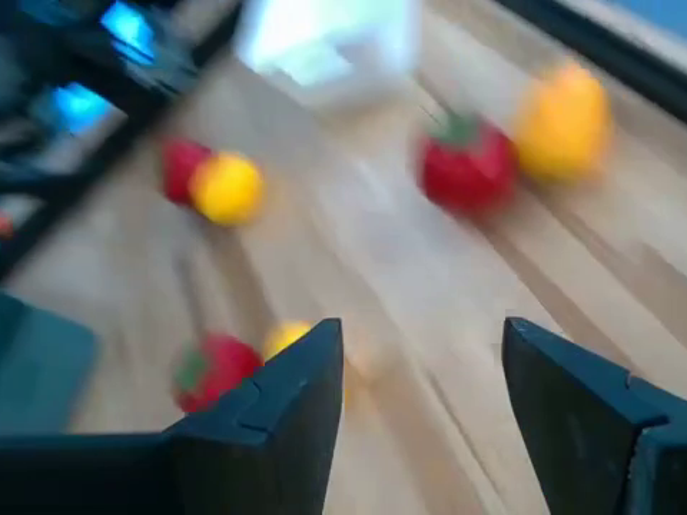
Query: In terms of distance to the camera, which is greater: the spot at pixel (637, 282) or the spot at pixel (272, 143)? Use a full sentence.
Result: Between the spot at pixel (272, 143) and the spot at pixel (637, 282), the one that lies farther from the camera is the spot at pixel (272, 143).
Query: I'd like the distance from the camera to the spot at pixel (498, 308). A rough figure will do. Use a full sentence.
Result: The image puts the spot at pixel (498, 308) at a depth of 300 mm.
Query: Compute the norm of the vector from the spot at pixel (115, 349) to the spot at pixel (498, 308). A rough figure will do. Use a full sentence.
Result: The distance separating the spot at pixel (115, 349) and the spot at pixel (498, 308) is roughly 416 mm.
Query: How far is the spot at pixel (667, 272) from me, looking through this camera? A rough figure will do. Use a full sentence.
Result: The estimated depth of the spot at pixel (667, 272) from the camera is 250 mm.
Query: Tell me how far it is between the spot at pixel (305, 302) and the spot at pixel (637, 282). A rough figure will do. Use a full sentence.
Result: Between the spot at pixel (305, 302) and the spot at pixel (637, 282), the distance is 248 mm.
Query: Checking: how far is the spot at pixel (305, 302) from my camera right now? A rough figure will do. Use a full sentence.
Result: The spot at pixel (305, 302) is at a depth of 396 mm.
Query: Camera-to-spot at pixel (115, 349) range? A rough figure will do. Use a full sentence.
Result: In camera coordinates, the spot at pixel (115, 349) has a depth of 521 mm.
